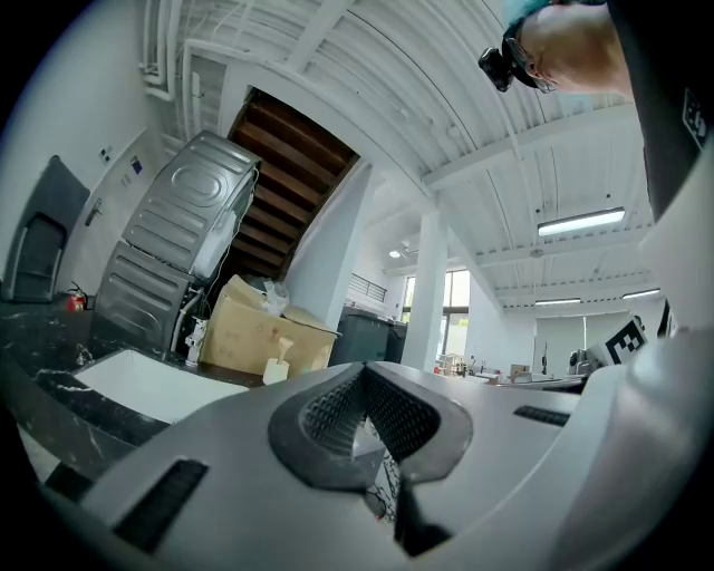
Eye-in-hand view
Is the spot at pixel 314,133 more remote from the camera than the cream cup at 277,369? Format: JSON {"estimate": true}
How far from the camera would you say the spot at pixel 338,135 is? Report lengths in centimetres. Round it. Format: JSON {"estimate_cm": 121}
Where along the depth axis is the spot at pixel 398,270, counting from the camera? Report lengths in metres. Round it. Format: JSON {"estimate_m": 4.40}
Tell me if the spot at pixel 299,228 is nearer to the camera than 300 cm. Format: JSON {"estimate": true}
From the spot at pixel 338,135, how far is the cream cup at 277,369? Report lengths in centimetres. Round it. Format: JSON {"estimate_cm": 177}
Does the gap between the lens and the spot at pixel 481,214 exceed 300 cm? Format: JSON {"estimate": false}
